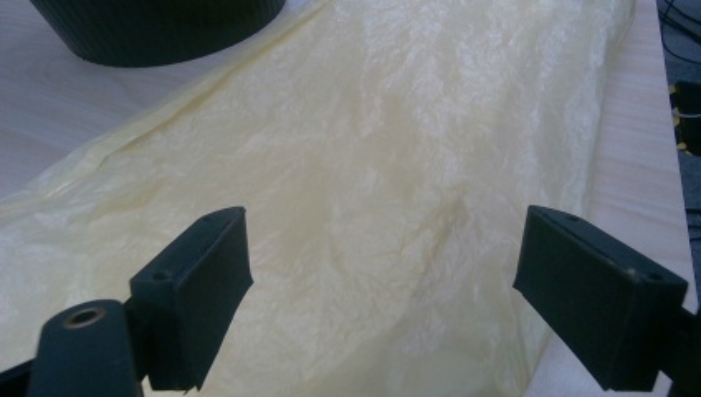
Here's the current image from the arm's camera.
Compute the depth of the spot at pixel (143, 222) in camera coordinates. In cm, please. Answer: 18.4 centimetres.
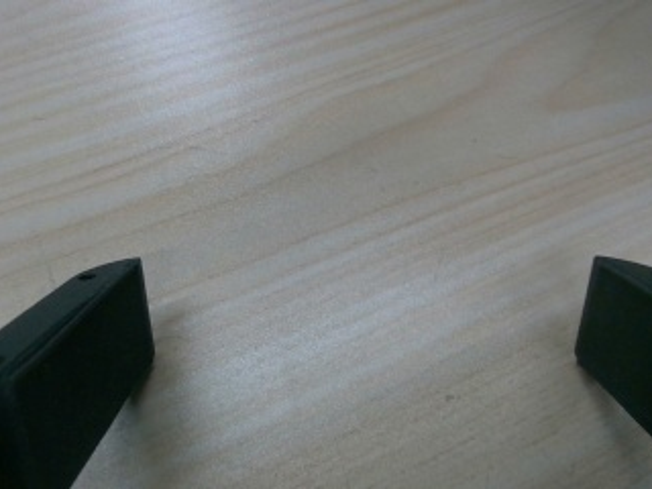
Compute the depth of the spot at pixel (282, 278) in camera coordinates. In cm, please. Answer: 10.6 centimetres.
